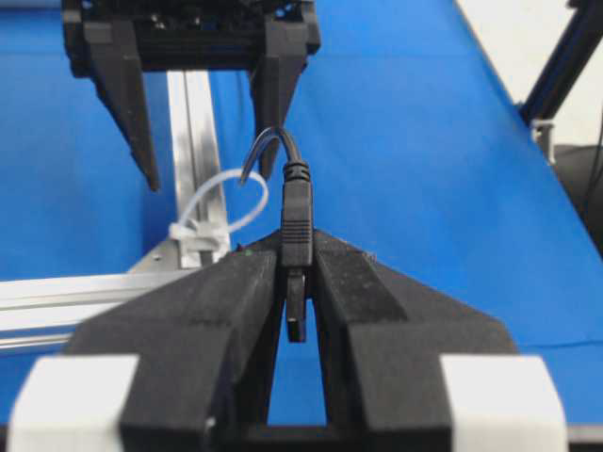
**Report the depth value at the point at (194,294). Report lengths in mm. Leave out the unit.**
93

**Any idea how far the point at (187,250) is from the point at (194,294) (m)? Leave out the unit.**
0.252

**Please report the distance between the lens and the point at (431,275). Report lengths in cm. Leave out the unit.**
39.2

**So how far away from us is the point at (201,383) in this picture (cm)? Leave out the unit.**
6.5

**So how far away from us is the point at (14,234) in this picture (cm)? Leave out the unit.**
36.4

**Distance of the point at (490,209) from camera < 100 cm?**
yes

